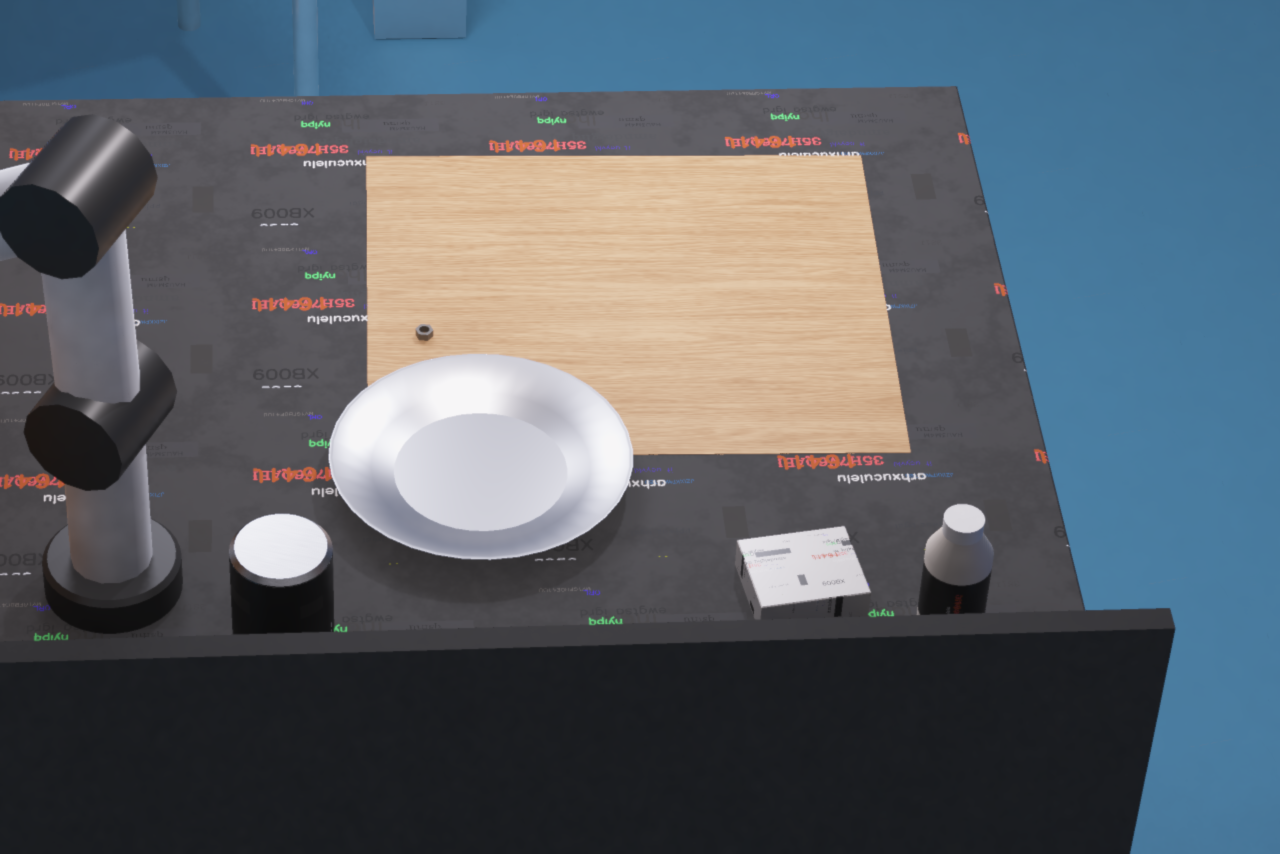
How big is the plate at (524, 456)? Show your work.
Actual span ≈ 23.3 cm
Edges: (329, 456), (631, 456)
Apparent span = 631 - 329 = 302 px
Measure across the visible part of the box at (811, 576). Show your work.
Actual span ≈ 9.0 cm
Edges: (743, 586), (861, 570)
Apparent span = √((861 - 743)² + (586 - 570)²) = 119 px
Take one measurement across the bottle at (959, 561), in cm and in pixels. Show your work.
Actual span ≈ 5.0 cm
Edges: (924, 557), (991, 566)
Apparent span = √((991 - 924)² + (566 - 557)²) = 68 px
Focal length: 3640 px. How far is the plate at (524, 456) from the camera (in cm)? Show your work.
Distance from the camera = focal length × actual span / apparent span = 3640 × 23.3 / 302 = 280.8 cm
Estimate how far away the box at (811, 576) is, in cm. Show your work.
Distance from the camera = focal length × actual span / apparent span = 3640 × 9.0 / 119 = 275.3 cm
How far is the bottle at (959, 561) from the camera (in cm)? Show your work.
Distance from the camera = focal length × actual span / apparent span = 3640 × 5.0 / 68 = 267.6 cm
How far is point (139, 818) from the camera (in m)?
2.548
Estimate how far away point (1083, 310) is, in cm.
416.4
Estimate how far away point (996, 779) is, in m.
2.595
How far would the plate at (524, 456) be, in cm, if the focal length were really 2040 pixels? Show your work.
Distance from the camera = focal length × actual span / apparent span = 2040 × 23.3 / 302 = 157.4 cm
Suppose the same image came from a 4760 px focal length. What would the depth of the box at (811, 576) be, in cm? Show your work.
Distance from the camera = focal length × actual span / apparent span = 4760 × 9.0 / 119 = 360.0 cm
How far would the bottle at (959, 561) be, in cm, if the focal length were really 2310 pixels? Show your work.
Distance from the camera = focal length × actual span / apparent span = 2310 × 5.0 / 68 = 169.9 cm
